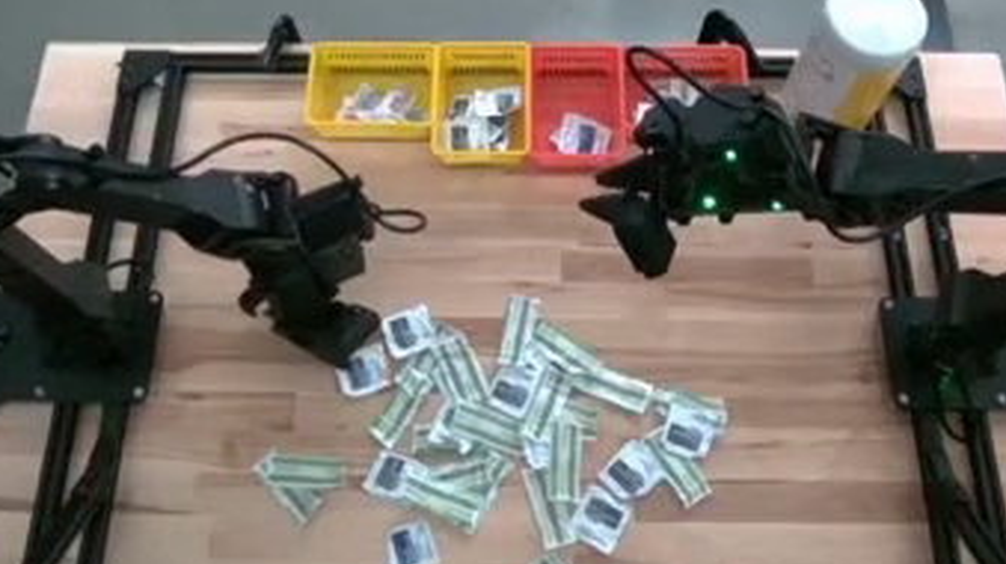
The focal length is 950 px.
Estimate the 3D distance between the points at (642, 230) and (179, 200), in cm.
39.2
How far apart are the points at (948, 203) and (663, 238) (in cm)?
23.0
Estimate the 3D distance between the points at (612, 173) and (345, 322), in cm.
30.1
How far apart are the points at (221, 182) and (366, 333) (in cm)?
20.8
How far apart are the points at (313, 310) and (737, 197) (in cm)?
43.4
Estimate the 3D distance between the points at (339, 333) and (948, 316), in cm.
58.6
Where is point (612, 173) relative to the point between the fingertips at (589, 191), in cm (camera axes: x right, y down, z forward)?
2.3, -1.7, -0.2
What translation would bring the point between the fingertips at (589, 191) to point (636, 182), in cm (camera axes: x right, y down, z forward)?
4.6, -0.9, -0.4
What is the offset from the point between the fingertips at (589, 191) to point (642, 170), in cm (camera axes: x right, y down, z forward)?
5.0, -2.0, -1.5
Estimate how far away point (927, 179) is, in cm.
73.4
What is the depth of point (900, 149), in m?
0.753
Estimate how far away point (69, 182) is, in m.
0.707
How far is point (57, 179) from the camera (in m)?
0.701
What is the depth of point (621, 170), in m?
0.922
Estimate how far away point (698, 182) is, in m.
0.834
